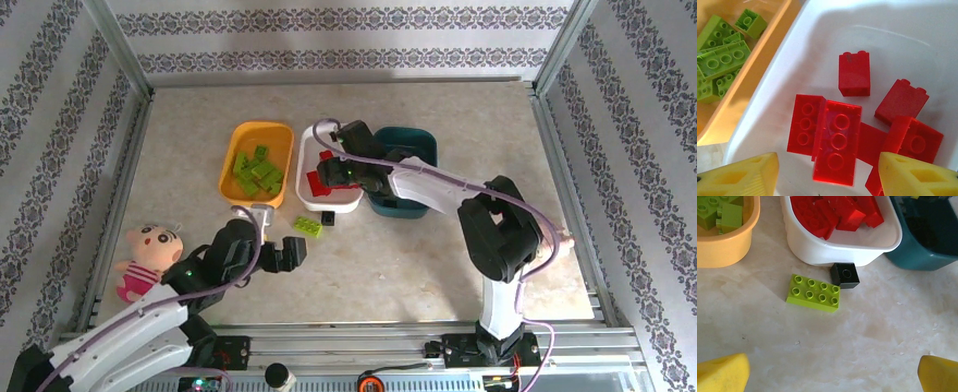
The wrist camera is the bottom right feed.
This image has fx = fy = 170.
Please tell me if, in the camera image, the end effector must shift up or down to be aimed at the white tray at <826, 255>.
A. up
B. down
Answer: A
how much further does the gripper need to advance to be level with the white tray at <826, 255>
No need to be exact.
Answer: 6 inches.
